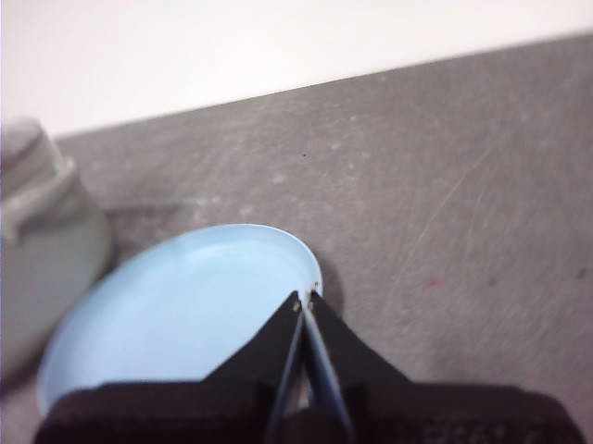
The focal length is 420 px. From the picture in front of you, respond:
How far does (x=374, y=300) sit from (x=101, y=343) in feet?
0.68

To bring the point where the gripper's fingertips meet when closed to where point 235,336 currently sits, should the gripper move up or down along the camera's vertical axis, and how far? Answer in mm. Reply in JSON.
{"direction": "down", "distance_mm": 55}

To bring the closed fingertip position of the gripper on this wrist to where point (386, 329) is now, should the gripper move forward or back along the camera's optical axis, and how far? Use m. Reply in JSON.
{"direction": "forward", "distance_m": 0.133}

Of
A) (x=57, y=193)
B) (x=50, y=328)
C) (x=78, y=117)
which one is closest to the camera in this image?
(x=57, y=193)

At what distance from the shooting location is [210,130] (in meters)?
0.68

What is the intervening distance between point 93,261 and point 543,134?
426 mm

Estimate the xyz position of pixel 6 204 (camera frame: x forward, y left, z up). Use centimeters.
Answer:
(28.1, 20.0, 1.1)

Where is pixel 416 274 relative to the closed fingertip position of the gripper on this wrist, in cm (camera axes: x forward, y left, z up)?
(16.5, -8.1, -1.3)

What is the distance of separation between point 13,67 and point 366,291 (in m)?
0.87

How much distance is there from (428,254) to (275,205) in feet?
0.57

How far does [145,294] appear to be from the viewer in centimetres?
35.1

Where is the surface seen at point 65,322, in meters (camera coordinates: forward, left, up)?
(0.316, 0.180, -0.077)

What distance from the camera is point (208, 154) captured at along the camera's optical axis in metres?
0.60

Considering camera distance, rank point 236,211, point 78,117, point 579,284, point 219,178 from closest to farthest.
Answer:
point 579,284, point 236,211, point 219,178, point 78,117

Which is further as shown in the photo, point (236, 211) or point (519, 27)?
point (519, 27)

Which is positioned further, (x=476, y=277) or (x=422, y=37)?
(x=422, y=37)

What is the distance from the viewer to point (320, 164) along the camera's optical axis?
1.578 ft

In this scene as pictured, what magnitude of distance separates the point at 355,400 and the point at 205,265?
314 millimetres

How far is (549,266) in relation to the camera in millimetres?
273

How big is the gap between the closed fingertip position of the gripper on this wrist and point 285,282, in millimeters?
188

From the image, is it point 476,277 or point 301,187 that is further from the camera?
point 301,187

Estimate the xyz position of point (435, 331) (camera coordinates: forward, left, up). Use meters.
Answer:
(0.256, -0.080, -0.068)

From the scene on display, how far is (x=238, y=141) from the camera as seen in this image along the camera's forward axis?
23.91 inches

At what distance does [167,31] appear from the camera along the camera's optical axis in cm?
72.9

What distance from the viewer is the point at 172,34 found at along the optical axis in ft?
2.40

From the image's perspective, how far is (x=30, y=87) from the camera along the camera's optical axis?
2.729ft

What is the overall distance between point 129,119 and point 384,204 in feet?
2.16
